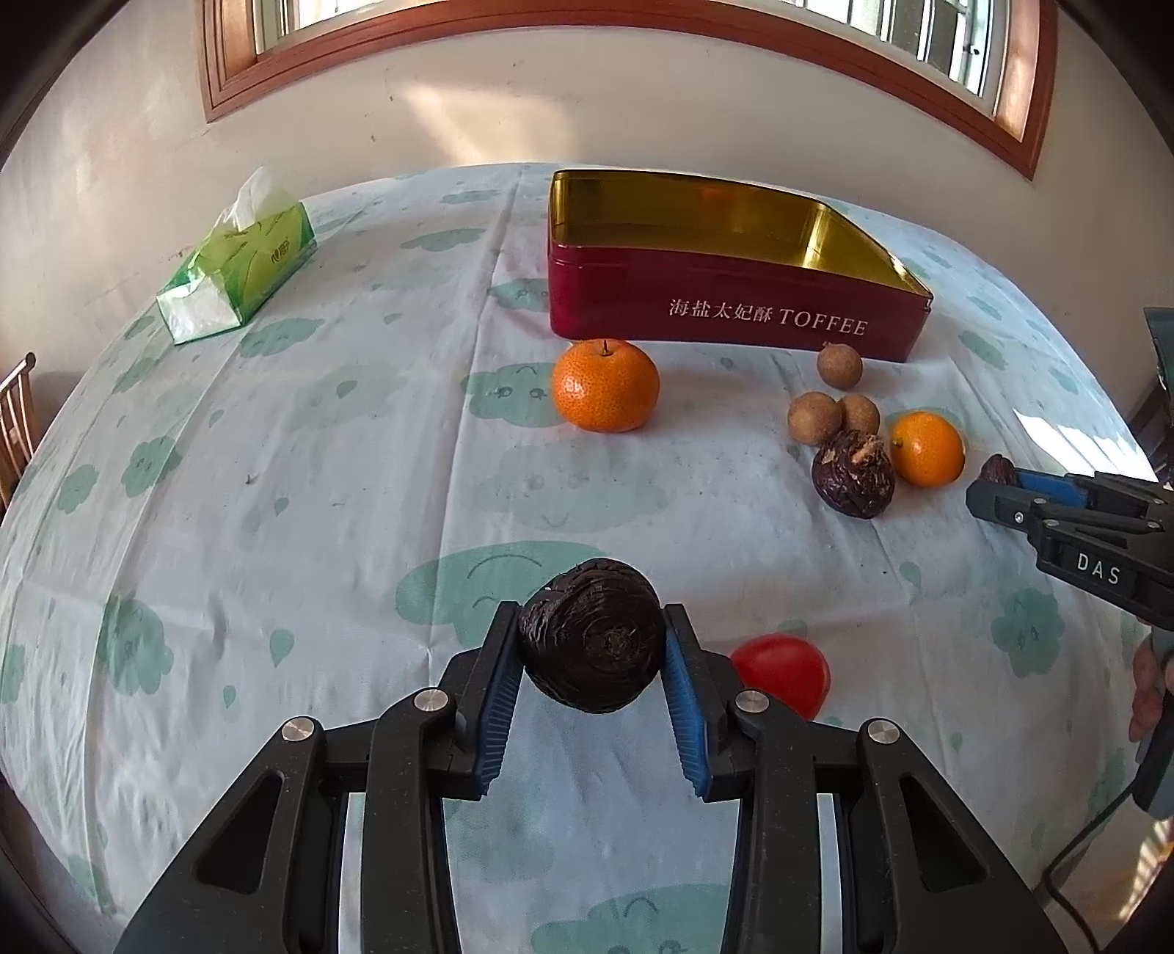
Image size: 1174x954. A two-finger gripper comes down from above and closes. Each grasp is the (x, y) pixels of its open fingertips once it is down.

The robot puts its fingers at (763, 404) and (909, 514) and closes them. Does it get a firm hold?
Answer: Yes

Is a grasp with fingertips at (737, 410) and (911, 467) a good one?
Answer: No

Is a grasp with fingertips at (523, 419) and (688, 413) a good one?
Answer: Yes

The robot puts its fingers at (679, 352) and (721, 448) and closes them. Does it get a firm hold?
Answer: No

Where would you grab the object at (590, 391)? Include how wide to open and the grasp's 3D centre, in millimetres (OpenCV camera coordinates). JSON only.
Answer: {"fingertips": [[532, 382], [683, 424]], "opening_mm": 66, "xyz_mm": [6, -39, 182]}

